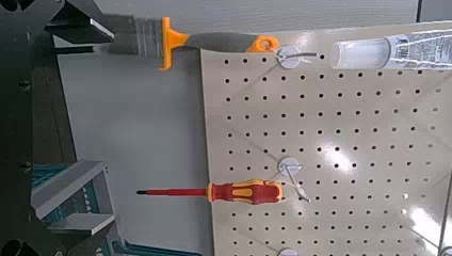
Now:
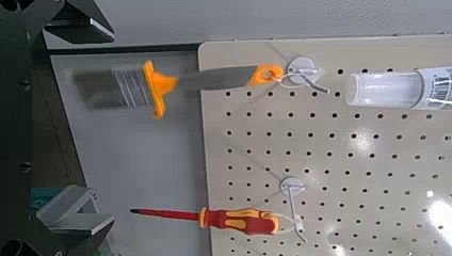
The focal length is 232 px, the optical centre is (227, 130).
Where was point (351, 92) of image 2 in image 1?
[335, 58]
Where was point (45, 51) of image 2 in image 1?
[54, 50]
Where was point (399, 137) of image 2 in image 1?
[376, 111]
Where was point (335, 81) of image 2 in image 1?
[318, 65]
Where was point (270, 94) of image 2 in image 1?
[264, 79]
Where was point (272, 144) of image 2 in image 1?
[268, 126]
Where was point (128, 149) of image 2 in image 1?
[129, 145]
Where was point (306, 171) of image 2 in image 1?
[301, 150]
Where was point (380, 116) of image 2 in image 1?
[358, 94]
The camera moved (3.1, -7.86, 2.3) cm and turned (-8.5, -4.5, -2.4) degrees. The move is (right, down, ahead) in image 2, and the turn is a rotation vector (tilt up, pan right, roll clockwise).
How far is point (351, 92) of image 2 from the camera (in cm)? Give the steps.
Same point in image 1: (335, 58)
Lens distortion: small
Without the rotation = (335, 58) rotated by (8.5, 4.5, 2.4) degrees = (370, 20)
Shift in y = 20 - 92 = -72 px
Pixels from centre = 20 - 130 = -110 px
Depth = (focal length * move down - pixels from centre * move ahead) / shift = (232 * (-7.86) - (-110) * 2.3) / (-72) = (-1823.52 - (-253)) / (-72) = -1570.52 / (-72) = 21.8 cm
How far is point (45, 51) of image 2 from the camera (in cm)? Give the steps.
Same point in image 1: (54, 50)
Lens distortion: small
Without the rotation = (54, 50) rotated by (8.5, 4.5, 2.4) degrees = (75, 8)
Shift in y = 8 - 51 = -43 px
Pixels from centre = 8 - 130 = -122 px
Depth = (focal length * move down - pixels from centre * move ahead) / shift = (232 * (-7.86) - (-122) * 2.3) / (-43) = (-1823.52 - (-280.6)) / (-43) = -1542.92 / (-43) = 35.9 cm
